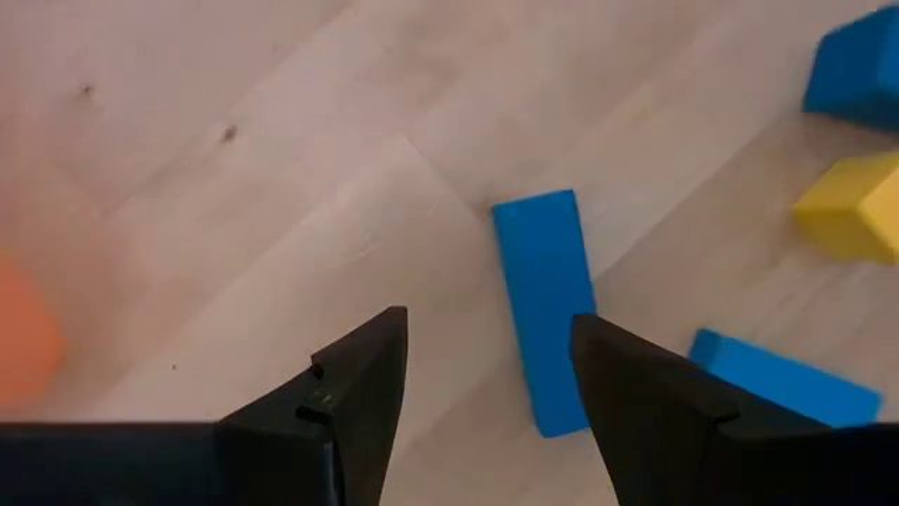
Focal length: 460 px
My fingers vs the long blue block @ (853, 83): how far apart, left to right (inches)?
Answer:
5.2 in right
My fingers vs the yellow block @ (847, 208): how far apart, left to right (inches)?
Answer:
5.1 in right
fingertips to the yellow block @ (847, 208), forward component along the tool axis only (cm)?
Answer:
6.0 cm
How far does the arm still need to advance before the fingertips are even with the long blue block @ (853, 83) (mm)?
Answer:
76 mm
